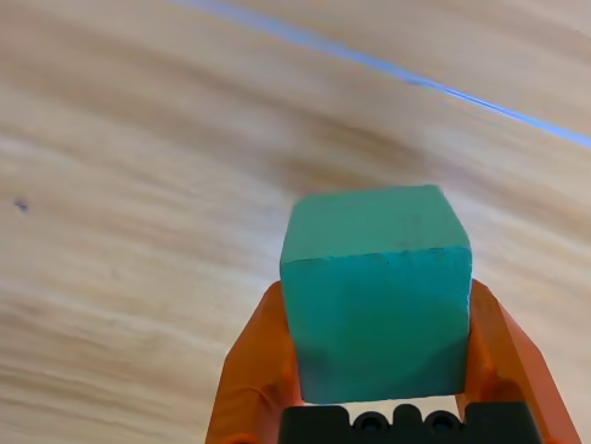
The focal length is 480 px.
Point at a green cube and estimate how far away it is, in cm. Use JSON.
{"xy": [377, 292], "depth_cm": 10.0}
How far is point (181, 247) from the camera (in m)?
0.189
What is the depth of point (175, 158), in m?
0.175
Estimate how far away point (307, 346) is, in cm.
10.7
